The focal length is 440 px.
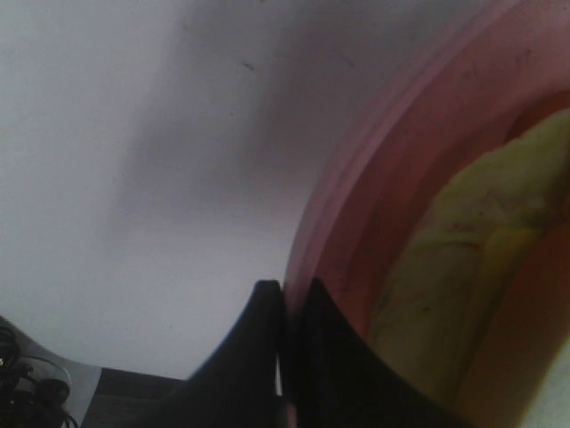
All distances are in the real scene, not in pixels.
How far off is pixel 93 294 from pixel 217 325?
2.40 inches

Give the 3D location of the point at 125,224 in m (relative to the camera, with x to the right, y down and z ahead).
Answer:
(-0.070, 0.012, 0.195)

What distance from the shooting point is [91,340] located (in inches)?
8.28

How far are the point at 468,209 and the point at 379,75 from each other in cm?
10.7

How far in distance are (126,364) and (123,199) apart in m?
0.087

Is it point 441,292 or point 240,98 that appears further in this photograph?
point 240,98

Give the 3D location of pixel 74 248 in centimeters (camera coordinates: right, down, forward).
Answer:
(-9.1, 2.2, 19.3)

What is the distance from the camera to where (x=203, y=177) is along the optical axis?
0.642 ft

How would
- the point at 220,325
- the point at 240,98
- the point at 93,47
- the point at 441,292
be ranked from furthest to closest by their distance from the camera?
1. the point at 220,325
2. the point at 240,98
3. the point at 93,47
4. the point at 441,292

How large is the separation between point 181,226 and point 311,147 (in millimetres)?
69

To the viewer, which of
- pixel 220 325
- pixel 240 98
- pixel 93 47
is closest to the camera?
pixel 93 47

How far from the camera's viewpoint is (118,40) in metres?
0.168

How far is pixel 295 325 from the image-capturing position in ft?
0.334

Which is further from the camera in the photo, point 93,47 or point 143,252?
point 143,252

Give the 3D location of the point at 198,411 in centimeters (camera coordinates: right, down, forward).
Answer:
(-1.2, 3.0, 6.3)

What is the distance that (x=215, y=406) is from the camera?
0.210ft

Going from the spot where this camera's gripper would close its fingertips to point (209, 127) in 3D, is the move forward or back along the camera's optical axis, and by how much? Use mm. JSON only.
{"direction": "forward", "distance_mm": 68}

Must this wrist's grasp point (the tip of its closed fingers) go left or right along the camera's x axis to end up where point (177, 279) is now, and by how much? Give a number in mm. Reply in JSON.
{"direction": "left", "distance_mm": 51}

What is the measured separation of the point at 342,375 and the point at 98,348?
0.175 m

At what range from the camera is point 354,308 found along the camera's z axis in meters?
0.122

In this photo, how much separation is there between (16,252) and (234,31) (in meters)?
0.129

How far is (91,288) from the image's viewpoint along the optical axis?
0.202 meters

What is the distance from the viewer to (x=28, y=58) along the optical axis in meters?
0.162

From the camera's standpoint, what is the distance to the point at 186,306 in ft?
0.709

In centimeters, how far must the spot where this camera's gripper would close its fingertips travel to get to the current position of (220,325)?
11.5

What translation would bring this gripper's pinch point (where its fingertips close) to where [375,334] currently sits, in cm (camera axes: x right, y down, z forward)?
(2.5, 0.7, 0.3)

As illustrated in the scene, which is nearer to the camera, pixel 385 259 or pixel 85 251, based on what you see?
pixel 385 259
